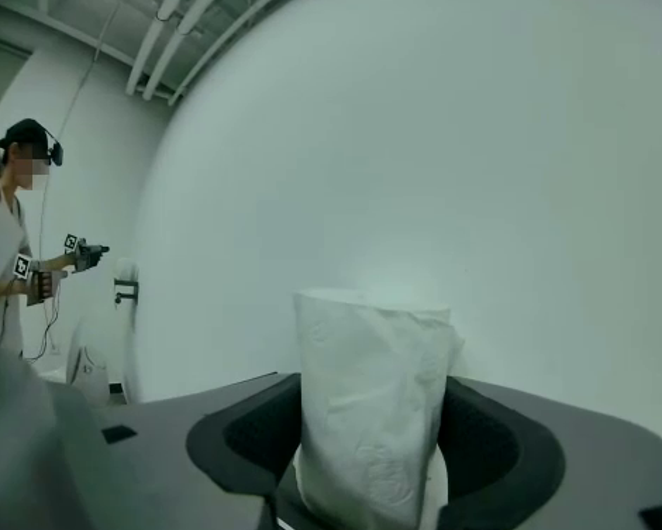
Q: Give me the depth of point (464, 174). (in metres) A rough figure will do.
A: Looks like 0.11m.
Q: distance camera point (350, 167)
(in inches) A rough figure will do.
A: Roughly 7in from the viewpoint.
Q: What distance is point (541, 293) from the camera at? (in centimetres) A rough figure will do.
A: Close to 8cm.
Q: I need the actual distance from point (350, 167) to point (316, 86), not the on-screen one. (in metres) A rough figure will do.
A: Roughly 0.16m in a straight line.
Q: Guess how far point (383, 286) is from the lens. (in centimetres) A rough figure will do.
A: 13cm from the camera.
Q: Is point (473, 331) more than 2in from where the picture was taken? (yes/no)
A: yes
